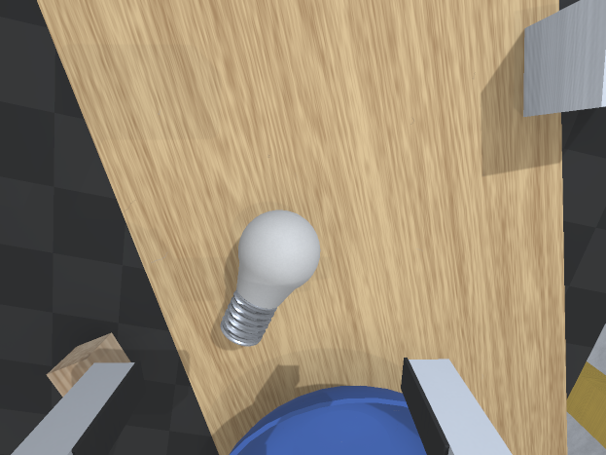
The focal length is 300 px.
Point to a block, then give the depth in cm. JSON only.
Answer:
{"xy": [84, 360], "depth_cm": 17.4}

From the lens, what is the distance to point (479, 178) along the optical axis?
180mm

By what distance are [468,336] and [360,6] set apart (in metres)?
0.211

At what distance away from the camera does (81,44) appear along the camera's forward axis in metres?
0.155

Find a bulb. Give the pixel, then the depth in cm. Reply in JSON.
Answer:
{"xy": [268, 272], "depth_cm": 14.4}

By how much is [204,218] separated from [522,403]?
0.260 m

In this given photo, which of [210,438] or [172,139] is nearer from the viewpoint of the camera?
[172,139]

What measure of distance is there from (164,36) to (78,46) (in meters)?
0.044

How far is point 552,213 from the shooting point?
0.187 m

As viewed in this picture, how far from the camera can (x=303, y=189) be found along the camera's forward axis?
0.178 metres

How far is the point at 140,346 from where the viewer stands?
202 millimetres

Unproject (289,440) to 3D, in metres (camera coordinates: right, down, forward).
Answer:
(-0.010, 0.153, 0.219)

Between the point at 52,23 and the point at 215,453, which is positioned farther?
the point at 215,453

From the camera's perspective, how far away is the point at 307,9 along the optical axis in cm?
15.4

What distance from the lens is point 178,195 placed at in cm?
17.6

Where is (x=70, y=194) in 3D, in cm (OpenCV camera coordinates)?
(-13.4, -1.9, 17.5)

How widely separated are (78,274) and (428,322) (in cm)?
22.5

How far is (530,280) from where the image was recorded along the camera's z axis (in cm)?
19.8

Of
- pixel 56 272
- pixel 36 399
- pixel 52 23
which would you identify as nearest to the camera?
pixel 52 23

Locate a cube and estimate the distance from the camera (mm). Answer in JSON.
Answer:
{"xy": [571, 58], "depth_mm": 138}
